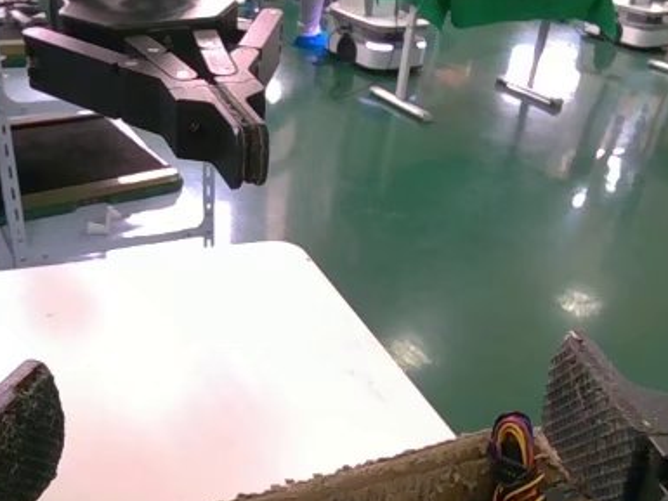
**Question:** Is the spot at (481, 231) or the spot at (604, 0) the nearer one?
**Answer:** spot at (481, 231)

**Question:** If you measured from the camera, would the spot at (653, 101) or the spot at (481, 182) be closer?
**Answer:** spot at (481, 182)

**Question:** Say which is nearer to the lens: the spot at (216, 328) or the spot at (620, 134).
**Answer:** spot at (216, 328)

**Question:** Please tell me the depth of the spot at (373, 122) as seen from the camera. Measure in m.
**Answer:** 3.86

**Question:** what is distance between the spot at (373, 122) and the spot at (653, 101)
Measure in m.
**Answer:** 1.66

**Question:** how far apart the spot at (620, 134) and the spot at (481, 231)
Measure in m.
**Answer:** 1.42

